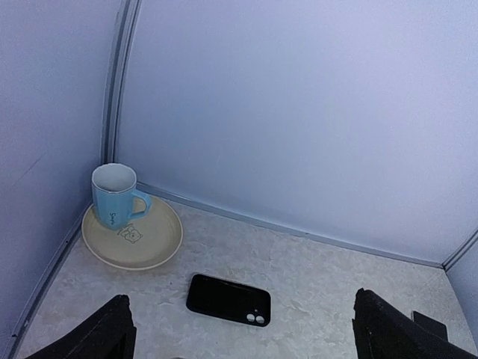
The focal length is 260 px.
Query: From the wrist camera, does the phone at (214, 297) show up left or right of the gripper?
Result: Left.
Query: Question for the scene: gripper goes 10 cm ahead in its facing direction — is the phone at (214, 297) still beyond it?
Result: Yes.
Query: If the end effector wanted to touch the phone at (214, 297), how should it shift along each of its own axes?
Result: 4.4 cm to the left; 29.1 cm down; 23.8 cm forward.
